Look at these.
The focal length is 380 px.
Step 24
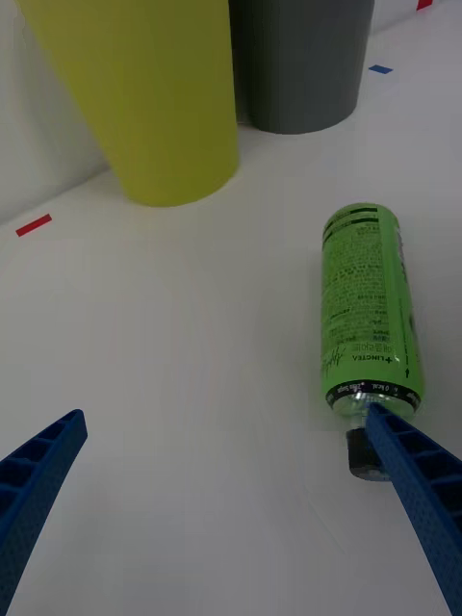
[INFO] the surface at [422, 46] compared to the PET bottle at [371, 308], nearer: the PET bottle at [371, 308]
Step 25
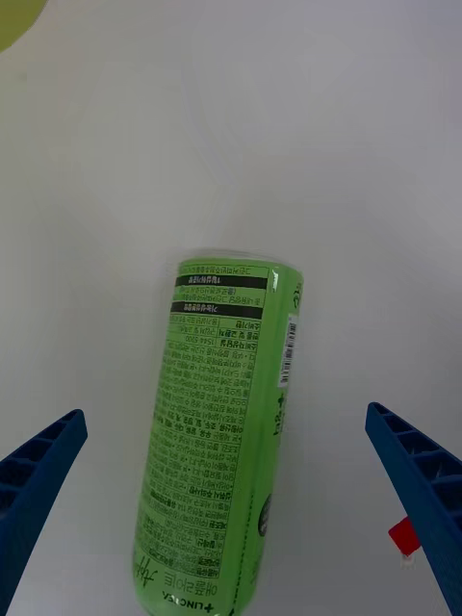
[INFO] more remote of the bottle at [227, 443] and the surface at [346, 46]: the surface at [346, 46]
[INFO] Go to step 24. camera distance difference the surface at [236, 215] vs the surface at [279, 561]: 21.4 cm
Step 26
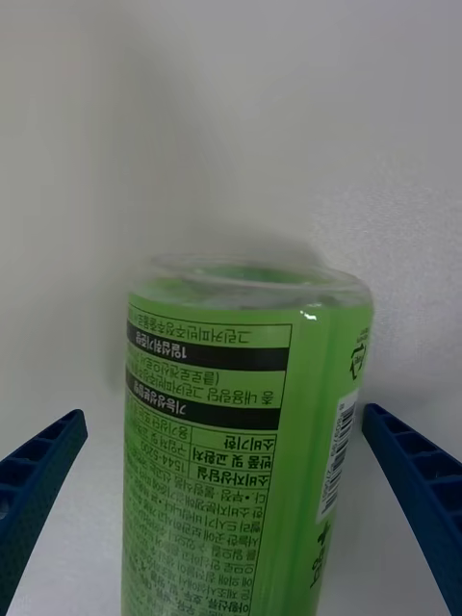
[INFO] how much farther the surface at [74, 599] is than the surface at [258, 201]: 4.5 cm
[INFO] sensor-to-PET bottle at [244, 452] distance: 7.8 cm
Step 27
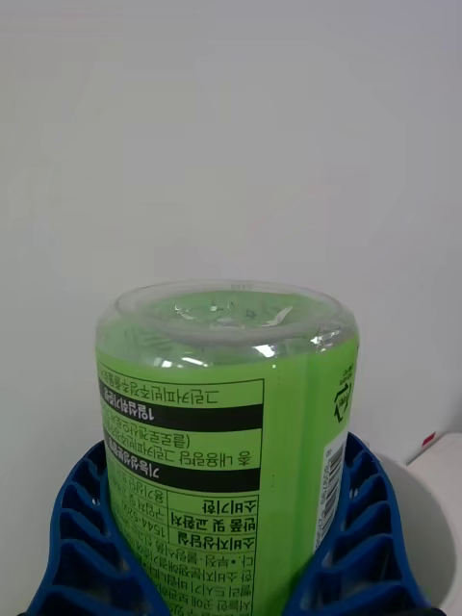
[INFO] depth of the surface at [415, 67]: 36.8 cm
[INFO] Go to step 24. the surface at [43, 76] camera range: 43.7 cm
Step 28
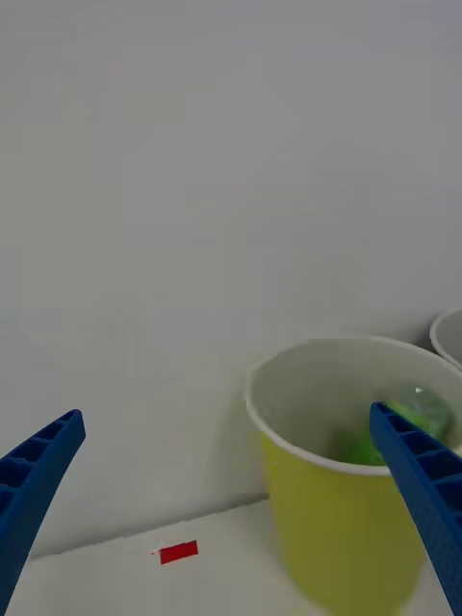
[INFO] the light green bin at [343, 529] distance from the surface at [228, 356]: 19.7 cm
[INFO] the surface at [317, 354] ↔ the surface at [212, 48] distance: 32.1 cm
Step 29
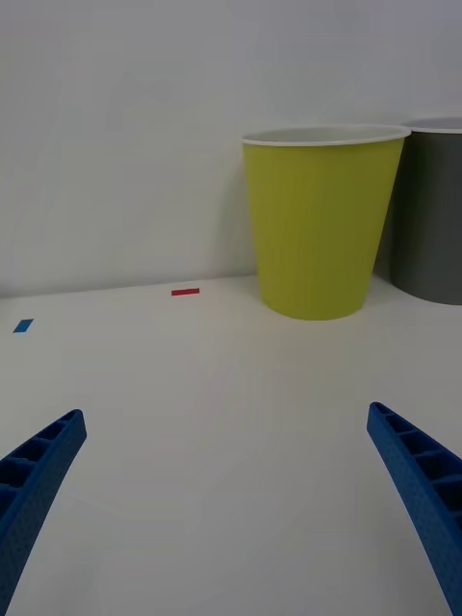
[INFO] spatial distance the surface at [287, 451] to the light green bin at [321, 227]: 25.9 cm
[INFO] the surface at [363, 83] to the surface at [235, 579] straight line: 60.4 cm
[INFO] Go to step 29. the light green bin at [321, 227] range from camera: 44.9 cm
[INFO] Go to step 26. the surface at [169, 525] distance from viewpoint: 8.8 cm
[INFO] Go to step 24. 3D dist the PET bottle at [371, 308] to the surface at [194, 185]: 28.1 cm
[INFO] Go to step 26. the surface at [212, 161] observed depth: 12.3 cm
